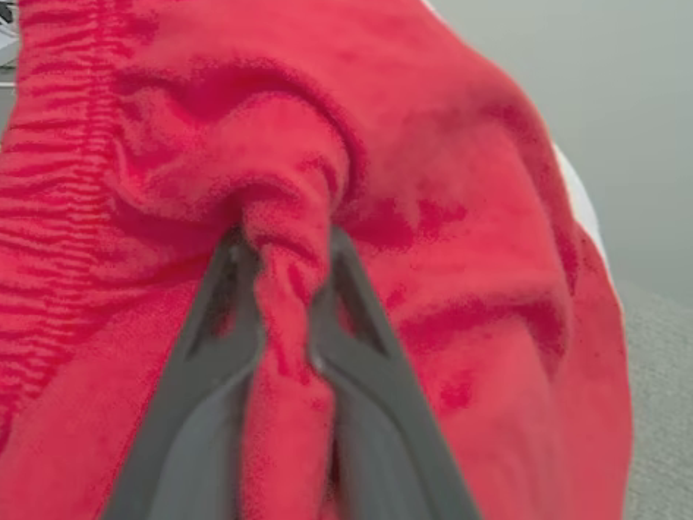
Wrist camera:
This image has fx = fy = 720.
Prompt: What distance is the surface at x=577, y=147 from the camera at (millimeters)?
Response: 659 mm.

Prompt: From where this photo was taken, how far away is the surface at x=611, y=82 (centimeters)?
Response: 62 cm.

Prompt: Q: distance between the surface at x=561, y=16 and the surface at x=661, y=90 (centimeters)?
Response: 10 cm.

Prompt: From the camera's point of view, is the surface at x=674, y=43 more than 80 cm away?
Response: No.

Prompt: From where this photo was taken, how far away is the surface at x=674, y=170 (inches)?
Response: 25 in.

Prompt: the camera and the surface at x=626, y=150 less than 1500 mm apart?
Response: Yes.

